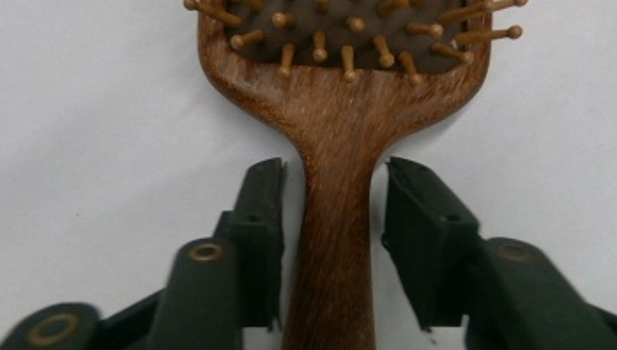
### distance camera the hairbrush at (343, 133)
0.092 metres or so.

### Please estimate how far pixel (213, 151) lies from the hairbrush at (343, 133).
About 0.044 metres, straight-line.

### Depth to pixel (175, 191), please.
Maybe 0.113 metres.

